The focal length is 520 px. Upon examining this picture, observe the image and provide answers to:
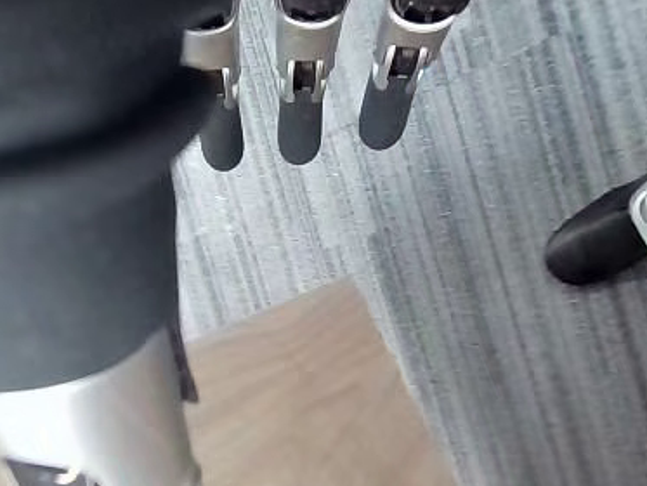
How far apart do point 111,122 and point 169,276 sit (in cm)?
2.3

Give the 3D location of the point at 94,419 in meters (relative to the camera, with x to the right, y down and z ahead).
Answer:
(-0.030, 0.023, 0.064)

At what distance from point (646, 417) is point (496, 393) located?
13.8 centimetres

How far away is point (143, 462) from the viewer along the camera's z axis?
0.071 metres

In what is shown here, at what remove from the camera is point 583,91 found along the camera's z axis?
584 mm

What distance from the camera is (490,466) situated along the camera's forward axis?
639 mm

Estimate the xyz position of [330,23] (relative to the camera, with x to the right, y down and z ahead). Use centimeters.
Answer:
(0.1, -5.8, 14.6)

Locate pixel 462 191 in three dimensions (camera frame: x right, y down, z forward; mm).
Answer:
(150, -56, 627)

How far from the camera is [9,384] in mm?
58

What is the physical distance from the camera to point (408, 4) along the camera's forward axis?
0.129 metres

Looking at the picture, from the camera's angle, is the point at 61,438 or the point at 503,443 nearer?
the point at 61,438

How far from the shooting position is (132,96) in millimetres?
46

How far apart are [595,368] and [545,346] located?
0.165 ft

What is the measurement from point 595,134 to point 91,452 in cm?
61.1

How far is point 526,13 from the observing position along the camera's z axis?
597 millimetres

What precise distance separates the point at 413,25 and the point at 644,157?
20.48 inches

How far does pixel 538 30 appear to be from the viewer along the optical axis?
594 millimetres

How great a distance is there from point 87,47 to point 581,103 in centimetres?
62.0

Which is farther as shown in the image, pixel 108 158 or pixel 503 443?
pixel 503 443

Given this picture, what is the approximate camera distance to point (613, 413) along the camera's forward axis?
59.4 centimetres

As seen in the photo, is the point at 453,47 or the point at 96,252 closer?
the point at 96,252
